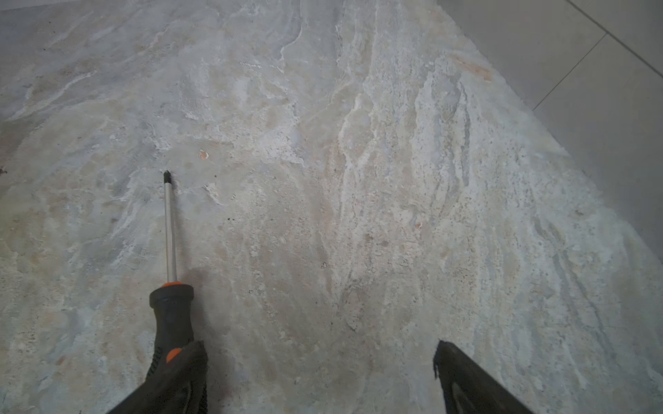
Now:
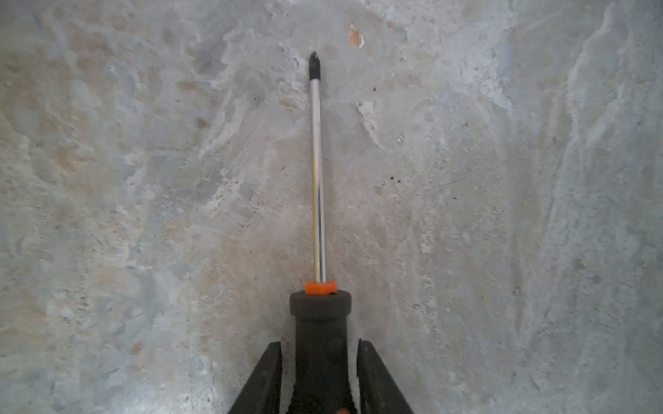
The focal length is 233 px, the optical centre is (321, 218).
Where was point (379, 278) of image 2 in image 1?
[223, 279]
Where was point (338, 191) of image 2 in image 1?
[194, 235]
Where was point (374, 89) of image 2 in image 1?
[215, 176]
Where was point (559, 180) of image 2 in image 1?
[343, 191]
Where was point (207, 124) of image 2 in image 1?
[117, 220]
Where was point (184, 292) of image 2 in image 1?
[95, 317]
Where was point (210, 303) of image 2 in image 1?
[110, 321]
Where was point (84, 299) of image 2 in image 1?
[33, 335]
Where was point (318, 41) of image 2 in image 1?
[181, 162]
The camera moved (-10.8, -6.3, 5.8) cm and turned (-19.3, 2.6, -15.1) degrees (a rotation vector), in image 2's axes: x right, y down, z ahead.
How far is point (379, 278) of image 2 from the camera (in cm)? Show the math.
In image 1: (223, 279)
Lens distortion: small
Without the rotation = (223, 279) rotated by (19.3, -2.6, 15.1) degrees = (209, 171)
Parallax in x = 209 - 379 = -170 px
Pixels from centre = 209 - 321 = -112 px
Depth = (focal length * move right - pixels from centre * move ahead) / parallax = (233 * (-10.8) - (-112) * 5.8) / (-170) = (-2516.4 - (-649.6)) / (-170) = -1866.8 / (-170) = 11.0 cm
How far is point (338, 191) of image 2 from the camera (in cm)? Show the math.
In image 1: (194, 235)
Lens distortion: small
Without the rotation = (194, 235) rotated by (19.3, -2.6, 15.1) degrees = (183, 116)
Parallax in x = 183 - 338 = -155 px
Pixels from centre = 183 - 321 = -138 px
Depth = (focal length * move right - pixels from centre * move ahead) / parallax = (233 * (-10.8) - (-138) * 5.8) / (-155) = (-2516.4 - (-800.4)) / (-155) = -1716 / (-155) = 11.1 cm
